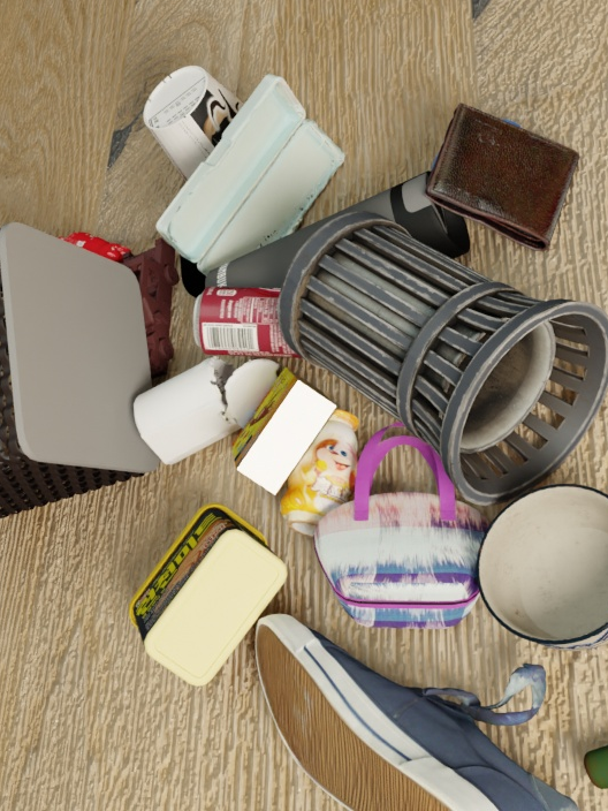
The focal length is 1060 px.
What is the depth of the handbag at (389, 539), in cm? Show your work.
Edges: (394, 425), (394, 627)
Actual size ≈ 16.1 cm
Size in pixels = 627 − 425 = 202 px
Distance from the camera = focal length × actual size ÷ size in pixels = 1060 × 16.1 ÷ 202 = 84.5 cm
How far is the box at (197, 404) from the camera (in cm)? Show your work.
Edges: (140, 438), (279, 365)
Actual size ≈ 15.0 cm
Size in pixels = √((279 − 140)² + (438 − 365)²) = 157 px
Distance from the camera = focal length × actual size ÷ size in pixels = 1060 × 15.0 ÷ 157 = 101.3 cm
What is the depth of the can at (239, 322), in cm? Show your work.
Edges: (196, 300), (297, 355)
Actual size ≈ 10.6 cm
Size in pixels = √((297 − 196)² + (355 − 300)²) = 115 px
Distance from the camera = focal length × actual size ÷ size in pixels = 1060 × 10.6 ÷ 115 = 97.7 cm
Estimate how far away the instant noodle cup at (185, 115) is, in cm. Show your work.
Edges: (221, 83), (163, 151)
Actual size ≈ 10.0 cm
Size in pixels = √((221 − 163)² + (151 − 83)²) = 89 px
Distance from the camera = focal length × actual size ÷ size in pixels = 1060 × 10.0 ÷ 89 = 119.1 cm
